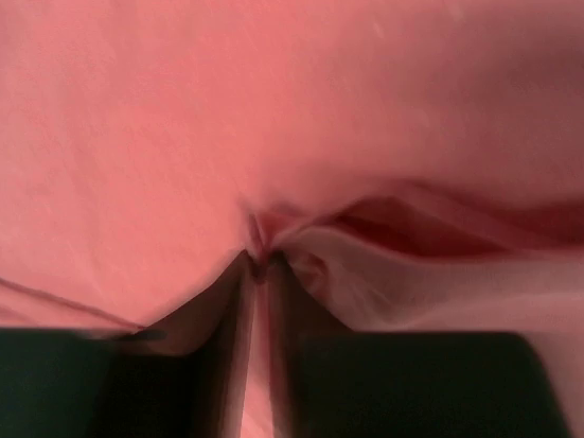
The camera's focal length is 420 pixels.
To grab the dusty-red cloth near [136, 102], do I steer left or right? left
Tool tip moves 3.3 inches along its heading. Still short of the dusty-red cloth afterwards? no
